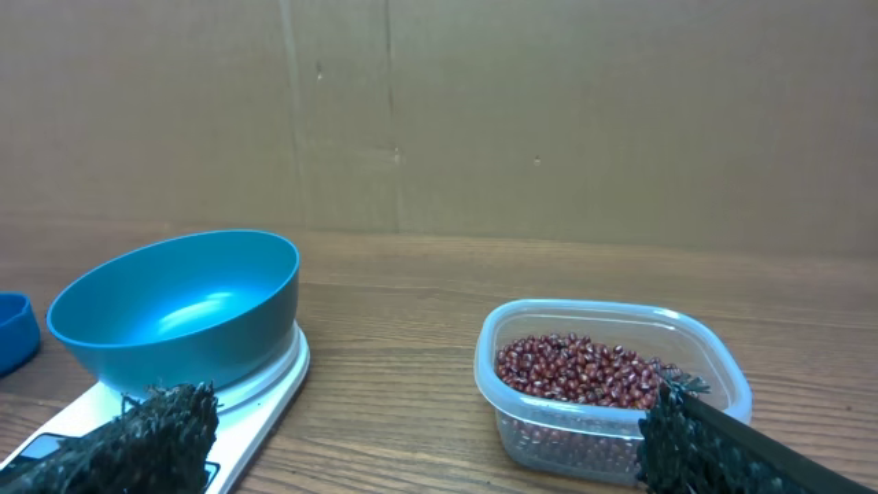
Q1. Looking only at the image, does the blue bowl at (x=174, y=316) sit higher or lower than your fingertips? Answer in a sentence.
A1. In the image, the blue bowl at (x=174, y=316) appears higher than the fingertips.

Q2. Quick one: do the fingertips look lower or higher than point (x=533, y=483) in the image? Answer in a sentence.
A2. In the image, the fingertips appear higher than point (x=533, y=483).

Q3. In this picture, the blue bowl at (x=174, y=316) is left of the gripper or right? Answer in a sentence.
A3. The answer is left.

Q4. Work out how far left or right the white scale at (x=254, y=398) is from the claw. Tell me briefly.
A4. Around 0.133 m to the left.

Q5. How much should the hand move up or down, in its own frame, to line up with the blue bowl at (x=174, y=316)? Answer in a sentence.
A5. It's 0.146 m down in the gripper's frame.

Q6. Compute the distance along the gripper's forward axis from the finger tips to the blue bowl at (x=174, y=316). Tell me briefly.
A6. 0.252 m forward.

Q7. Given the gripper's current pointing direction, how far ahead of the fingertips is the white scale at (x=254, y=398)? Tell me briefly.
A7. 0.174 m more.

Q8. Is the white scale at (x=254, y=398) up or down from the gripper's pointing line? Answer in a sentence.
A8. Shift down.

